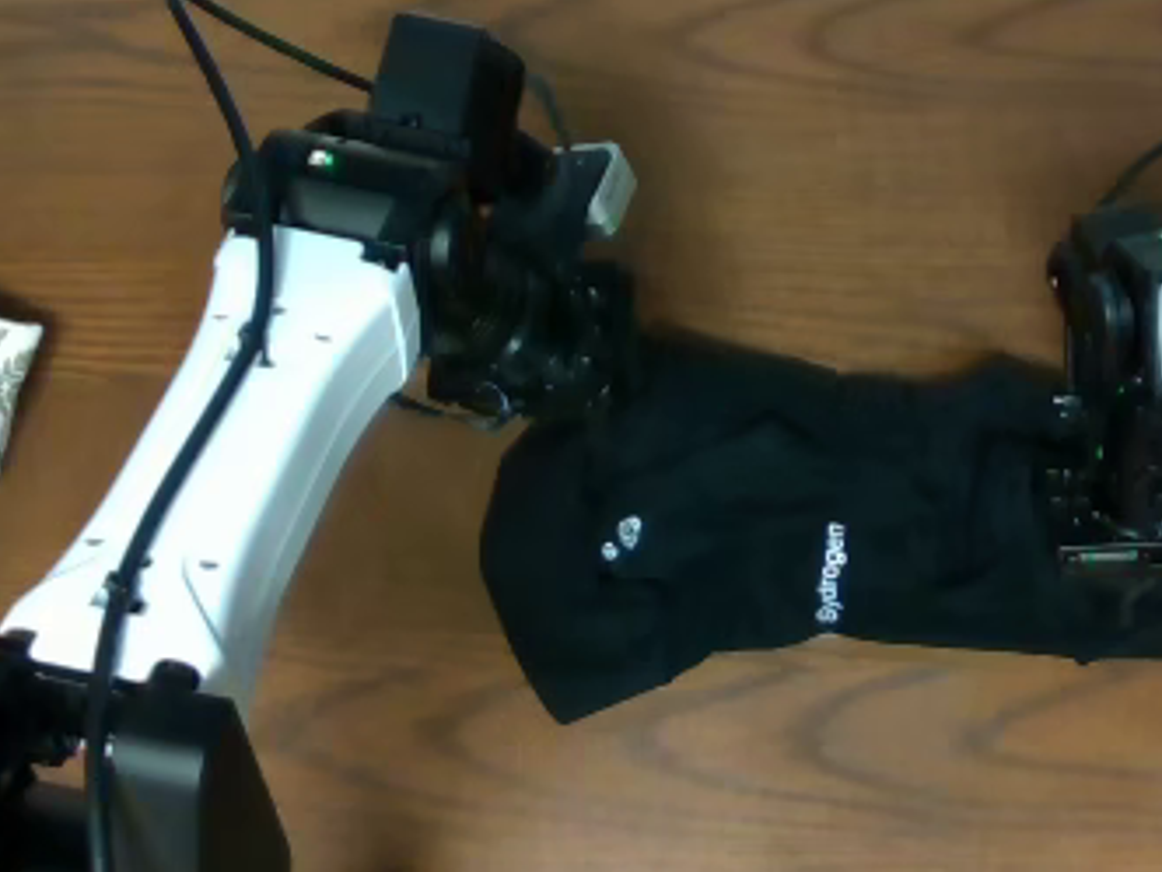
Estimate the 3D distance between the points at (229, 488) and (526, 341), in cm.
22.9
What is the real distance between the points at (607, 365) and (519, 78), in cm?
12.8
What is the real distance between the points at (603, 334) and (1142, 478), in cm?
27.9
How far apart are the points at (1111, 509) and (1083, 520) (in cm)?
1.7
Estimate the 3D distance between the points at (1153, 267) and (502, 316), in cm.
27.8
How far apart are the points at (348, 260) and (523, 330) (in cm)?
15.4
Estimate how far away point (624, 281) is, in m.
0.712
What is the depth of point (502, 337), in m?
0.681
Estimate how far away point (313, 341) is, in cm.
52.0
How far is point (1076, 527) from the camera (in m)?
0.831
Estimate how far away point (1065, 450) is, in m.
0.862
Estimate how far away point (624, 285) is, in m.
0.712
